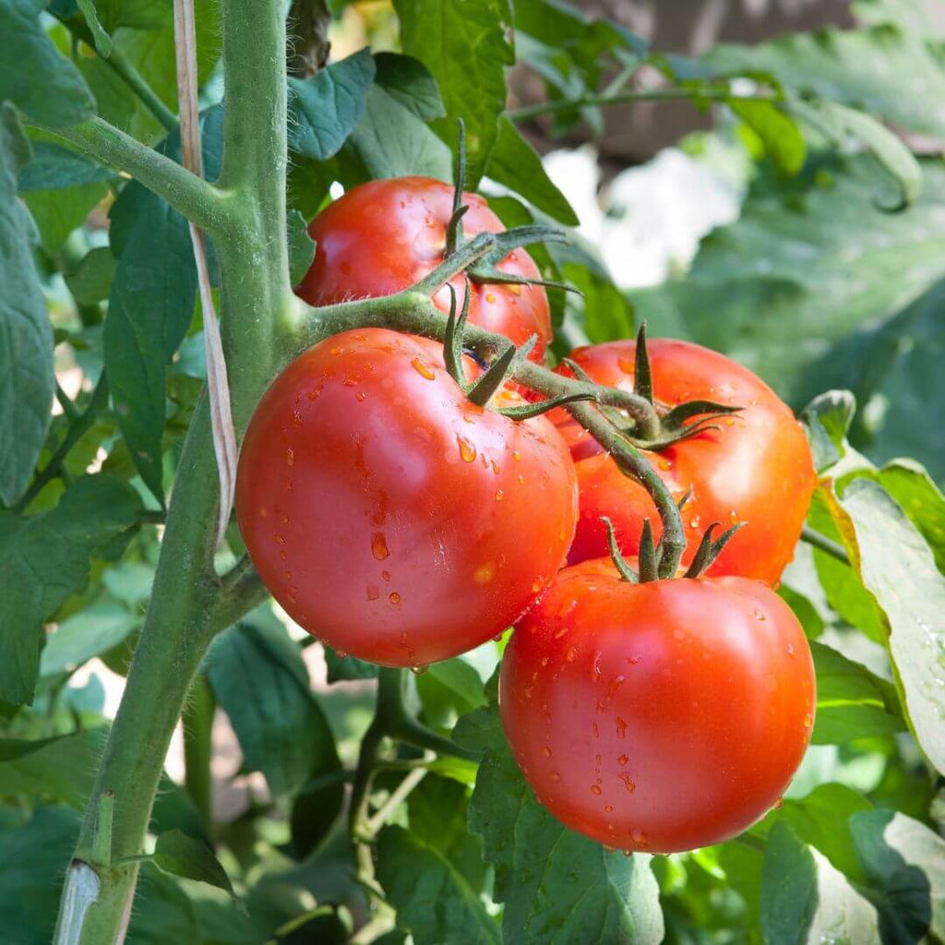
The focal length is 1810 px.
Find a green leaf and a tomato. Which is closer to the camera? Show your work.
Green leaf: at (150, 305), depth ≈ 42.8 cm
Tomato: at (398, 502), depth ≈ 36.0 cm
Comparison: 36.0 < 42.8
Closer: tomato
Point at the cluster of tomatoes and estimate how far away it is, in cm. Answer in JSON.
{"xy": [534, 542], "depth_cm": 37.2}
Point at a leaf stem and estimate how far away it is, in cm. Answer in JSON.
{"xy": [153, 173], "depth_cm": 37.9}
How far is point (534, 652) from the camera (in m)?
0.394
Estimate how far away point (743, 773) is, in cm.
38.3
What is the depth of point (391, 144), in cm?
48.8
